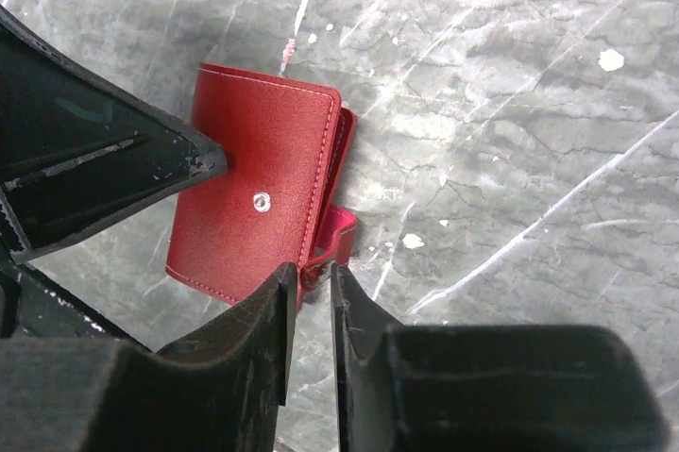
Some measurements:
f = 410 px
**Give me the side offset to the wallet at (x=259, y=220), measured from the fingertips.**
From here, 2.4 centimeters to the left.

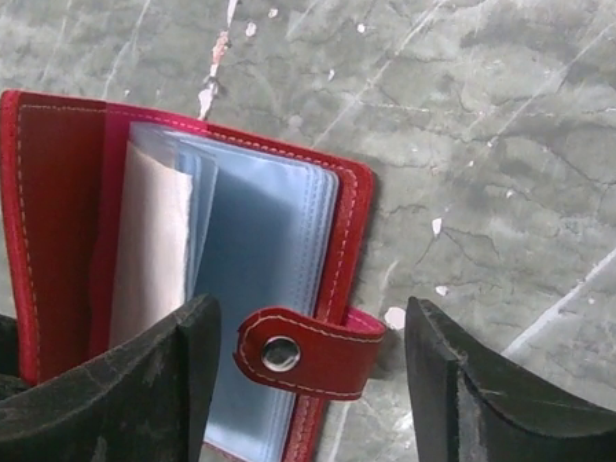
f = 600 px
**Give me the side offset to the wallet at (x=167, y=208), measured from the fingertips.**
From here, 3.4 centimeters to the left.

